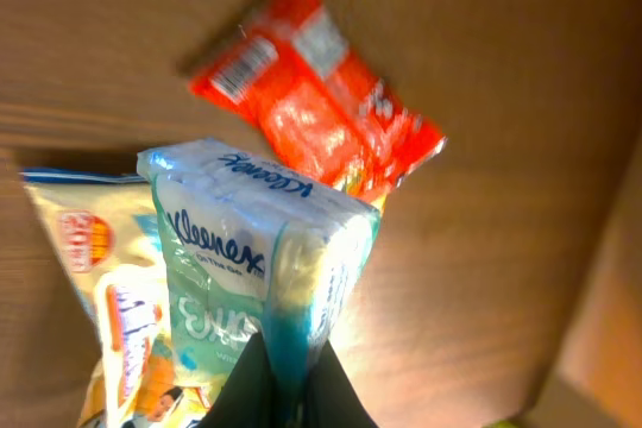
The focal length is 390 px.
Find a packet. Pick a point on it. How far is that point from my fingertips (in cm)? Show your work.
Where the fingertips would meet: pixel (285, 354), depth ≈ 9.5 cm
Packet: pixel (291, 79), depth ≈ 25.4 cm
Ahead = object depth - fingertip depth = 25.4 - 9.5 = 15.9 cm
Right of the fingertips ≈ 0.4 cm
Down from the fingertips ≈ -12.3 cm
Distance = sqrt(ahead^2 + right^2 + down^2) = sqrt(15.9^2 + 0.4^2 + (-12.3)^2) = 20.1 cm
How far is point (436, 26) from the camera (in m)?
0.326
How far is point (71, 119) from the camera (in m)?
0.250
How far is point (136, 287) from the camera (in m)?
0.242
